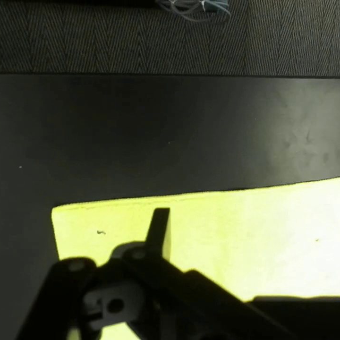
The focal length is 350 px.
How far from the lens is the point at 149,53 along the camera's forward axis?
1133 mm

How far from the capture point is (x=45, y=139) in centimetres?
34.4

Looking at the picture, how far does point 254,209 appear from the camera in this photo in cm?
39.9

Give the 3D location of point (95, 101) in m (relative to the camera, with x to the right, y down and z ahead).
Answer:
(-0.071, -0.065, 0.340)

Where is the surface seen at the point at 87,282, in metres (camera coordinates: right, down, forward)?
(-0.024, 0.033, 0.103)

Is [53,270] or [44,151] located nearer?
[53,270]

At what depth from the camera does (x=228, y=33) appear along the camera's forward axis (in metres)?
1.143

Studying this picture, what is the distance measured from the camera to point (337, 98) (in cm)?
37.4

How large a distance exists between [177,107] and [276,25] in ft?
3.193

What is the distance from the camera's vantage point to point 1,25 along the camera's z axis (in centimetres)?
106.5

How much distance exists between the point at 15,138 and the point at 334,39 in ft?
3.936

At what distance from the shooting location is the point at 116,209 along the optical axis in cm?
37.3

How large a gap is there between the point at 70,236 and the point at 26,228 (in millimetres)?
43

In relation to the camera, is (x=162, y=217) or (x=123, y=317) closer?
(x=123, y=317)

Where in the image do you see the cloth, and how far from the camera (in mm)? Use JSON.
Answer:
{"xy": [226, 226], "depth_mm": 399}

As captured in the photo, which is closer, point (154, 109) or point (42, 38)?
point (154, 109)

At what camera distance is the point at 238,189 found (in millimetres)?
392

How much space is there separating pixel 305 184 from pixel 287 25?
0.946 meters
